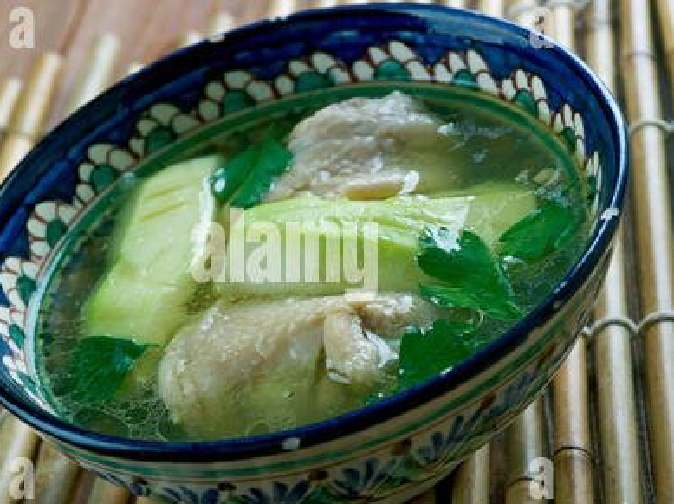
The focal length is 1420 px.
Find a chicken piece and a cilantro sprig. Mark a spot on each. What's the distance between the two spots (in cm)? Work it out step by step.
Chicken piece: pixel (272, 362), depth: about 34.1 cm
Cilantro sprig: pixel (465, 274), depth: about 33.7 cm
Gap in the image plane: about 5.0 cm
Depth gap = 34.1 - 33.7 = 0.4 cm
Straight-line distance = sqrt(gap in the image plane^2 + depth gap^2) = sqrt(5.0^2 + 0.4^2) = 5.0 cm
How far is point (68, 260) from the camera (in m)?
0.40
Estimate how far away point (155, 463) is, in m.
0.31
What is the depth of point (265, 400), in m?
0.34
